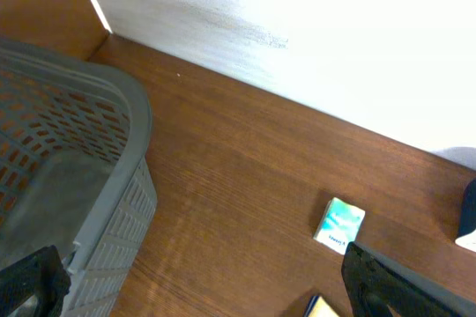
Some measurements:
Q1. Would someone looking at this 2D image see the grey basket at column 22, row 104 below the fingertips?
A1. No

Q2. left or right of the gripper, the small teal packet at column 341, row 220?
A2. Right

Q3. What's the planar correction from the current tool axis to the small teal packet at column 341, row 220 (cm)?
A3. 21.8 cm right; 21.7 cm down

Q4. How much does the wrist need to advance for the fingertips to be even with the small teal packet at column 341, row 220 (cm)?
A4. Approx. 29.6 cm

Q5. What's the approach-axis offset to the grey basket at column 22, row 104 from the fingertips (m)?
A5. Approx. 0.329 m

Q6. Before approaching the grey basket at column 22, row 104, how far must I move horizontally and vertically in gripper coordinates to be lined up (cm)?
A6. 26.2 cm left; 3.6 cm down

